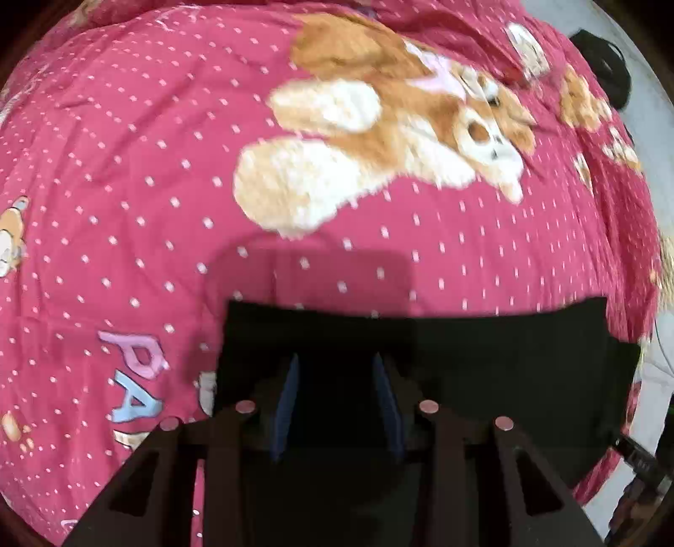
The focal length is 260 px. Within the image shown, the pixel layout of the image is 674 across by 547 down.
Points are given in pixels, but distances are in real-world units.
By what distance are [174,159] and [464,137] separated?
18.7 cm

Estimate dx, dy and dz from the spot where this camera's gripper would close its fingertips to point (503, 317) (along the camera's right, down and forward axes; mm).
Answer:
(104, -17, 3)

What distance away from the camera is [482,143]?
15.2cm

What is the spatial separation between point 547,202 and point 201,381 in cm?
27.9

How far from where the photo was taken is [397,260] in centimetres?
12.0

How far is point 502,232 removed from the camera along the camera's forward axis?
14.4 cm

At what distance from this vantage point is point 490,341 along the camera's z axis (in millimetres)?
127

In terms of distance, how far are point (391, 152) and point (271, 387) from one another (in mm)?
133

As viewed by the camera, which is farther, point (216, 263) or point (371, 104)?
point (371, 104)

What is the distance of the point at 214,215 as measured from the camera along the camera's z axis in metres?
0.101

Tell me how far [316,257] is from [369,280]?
26 mm

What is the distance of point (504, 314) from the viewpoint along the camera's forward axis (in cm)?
13.6

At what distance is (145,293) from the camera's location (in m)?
0.090

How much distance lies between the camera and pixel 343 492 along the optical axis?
9.8 centimetres

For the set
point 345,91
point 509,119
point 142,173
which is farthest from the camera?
point 509,119

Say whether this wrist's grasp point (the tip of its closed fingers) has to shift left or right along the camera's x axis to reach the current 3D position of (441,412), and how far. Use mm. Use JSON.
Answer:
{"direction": "right", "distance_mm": 36}

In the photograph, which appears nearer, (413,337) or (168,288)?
(168,288)

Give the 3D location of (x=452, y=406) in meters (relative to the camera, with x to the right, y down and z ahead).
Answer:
(0.063, 0.062, 0.117)

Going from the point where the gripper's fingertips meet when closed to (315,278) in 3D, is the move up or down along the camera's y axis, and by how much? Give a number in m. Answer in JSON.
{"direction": "up", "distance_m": 0.039}

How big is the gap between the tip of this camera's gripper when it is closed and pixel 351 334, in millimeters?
26

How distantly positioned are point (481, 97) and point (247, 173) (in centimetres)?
19.7

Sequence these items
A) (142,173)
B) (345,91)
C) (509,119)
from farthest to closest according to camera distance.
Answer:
(509,119), (345,91), (142,173)

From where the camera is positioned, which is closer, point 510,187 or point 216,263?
point 216,263

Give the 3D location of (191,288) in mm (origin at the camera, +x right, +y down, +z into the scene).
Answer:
(-60, 0, 97)

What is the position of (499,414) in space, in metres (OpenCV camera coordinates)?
(0.104, 0.078, 0.124)

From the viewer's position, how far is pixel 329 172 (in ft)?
0.388

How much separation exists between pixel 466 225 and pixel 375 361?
96mm
